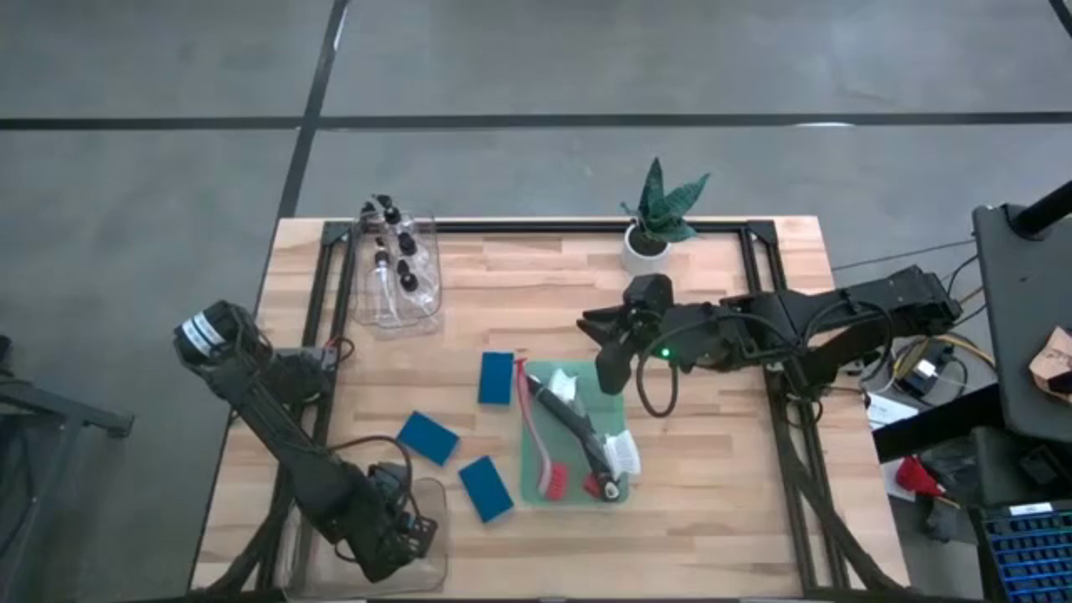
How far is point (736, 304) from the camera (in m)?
0.625
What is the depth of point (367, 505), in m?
0.678
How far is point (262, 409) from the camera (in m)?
0.632
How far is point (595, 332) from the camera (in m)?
0.711
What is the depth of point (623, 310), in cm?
71.0
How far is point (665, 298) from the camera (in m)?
0.656
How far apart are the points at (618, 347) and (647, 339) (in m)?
0.046
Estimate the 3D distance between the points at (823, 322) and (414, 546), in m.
0.620
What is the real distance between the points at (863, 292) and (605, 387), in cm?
32.0
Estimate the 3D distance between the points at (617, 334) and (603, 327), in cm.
2.4
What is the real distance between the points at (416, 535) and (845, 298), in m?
0.653
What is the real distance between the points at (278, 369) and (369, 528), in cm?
30.5
